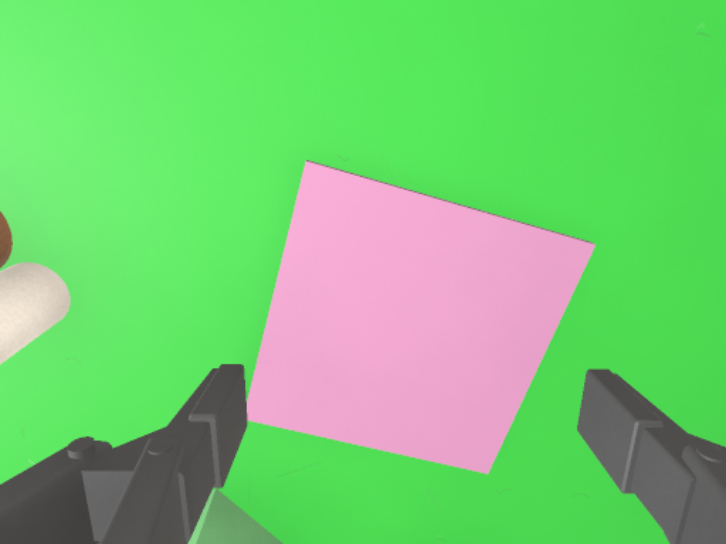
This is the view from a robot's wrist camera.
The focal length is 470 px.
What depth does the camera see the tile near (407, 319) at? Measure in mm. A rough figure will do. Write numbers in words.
One hundred forty-four millimetres.
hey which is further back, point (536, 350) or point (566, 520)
Point (566, 520).
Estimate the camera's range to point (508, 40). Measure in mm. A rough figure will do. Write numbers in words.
One hundred twenty-one millimetres.
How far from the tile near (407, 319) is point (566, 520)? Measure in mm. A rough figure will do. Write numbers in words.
One hundred six millimetres.
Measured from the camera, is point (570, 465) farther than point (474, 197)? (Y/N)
Y.
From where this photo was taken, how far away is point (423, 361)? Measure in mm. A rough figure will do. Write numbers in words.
One hundred forty-nine millimetres.
